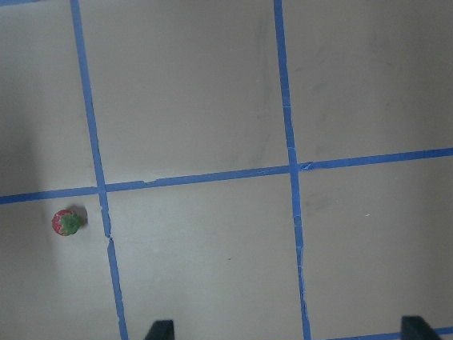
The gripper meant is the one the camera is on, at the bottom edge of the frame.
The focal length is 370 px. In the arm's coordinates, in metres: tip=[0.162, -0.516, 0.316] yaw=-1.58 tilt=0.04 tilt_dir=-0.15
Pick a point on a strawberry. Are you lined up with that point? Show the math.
Strawberry: pixel (66, 222)
Where the gripper would land: (268, 222)
Offset right in the picture ~ -0.245 m
Offset up in the picture ~ 0.010 m
Picture right, in the arm's axes = (cos(yaw), sin(yaw)) = (cos(-1.58), sin(-1.58)) = (-0.009, -1.000)
Picture up, in the arm's axes = (-sin(yaw), cos(yaw)) = (1.000, -0.009)
Move = offset right * picture right + offset up * picture up = -0.245 * (-0.009, -1.000) + 0.010 * (1.000, -0.009) = (0.012, 0.245) m
Target = tip + move = (0.162, -0.516) + (0.012, 0.245) = (0.174, -0.271) m
Distance to move = sqrt(0.012**2 + 0.245**2) = 0.245 m
Lined up (within 0.02 m)? 0.245 >= 0.02, so no
